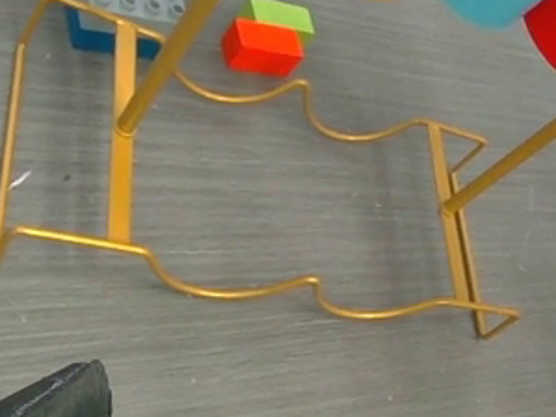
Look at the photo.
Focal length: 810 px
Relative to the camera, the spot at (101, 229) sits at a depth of 0.475 meters.
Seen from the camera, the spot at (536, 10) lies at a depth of 0.477 meters.
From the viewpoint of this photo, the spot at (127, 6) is 0.513 meters away.
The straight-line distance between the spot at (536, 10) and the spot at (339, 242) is 0.198 meters.
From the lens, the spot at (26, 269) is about 0.442 meters away.
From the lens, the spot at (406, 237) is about 0.594 meters away.
